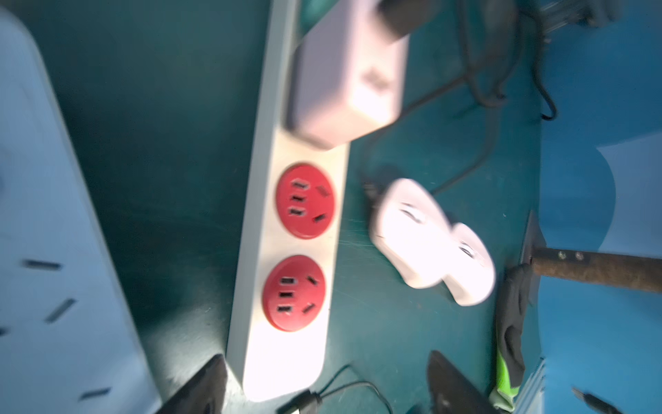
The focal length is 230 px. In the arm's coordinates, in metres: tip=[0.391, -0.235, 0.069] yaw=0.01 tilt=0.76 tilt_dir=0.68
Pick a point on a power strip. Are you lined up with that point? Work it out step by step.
Power strip: pixel (274, 358)
Where the gripper would land if lowered straight down: (297, 332)
Gap right in the picture ≈ -0.011 m
Gap up in the picture ≈ -0.009 m
Picture right, in the arm's axes = (cos(yaw), sin(yaw)) = (cos(0.01), sin(0.01)) = (1.000, 0.010)
Picture up, in the arm's axes = (-sin(yaw), cos(yaw)) = (-0.010, 1.000)
Move = gap right × picture right + gap up × picture up = -0.011 × (1.000, 0.010) + (-0.009) × (-0.010, 1.000) = (-0.011, -0.009) m
Goal = tip + move = (0.391, -0.235) + (-0.011, -0.009) = (0.380, -0.244) m
Distance to move = √((-0.011)² + (-0.009)²) = 0.014 m
Lined up (within 0.02 m)? 0.014 < 0.02, so yes
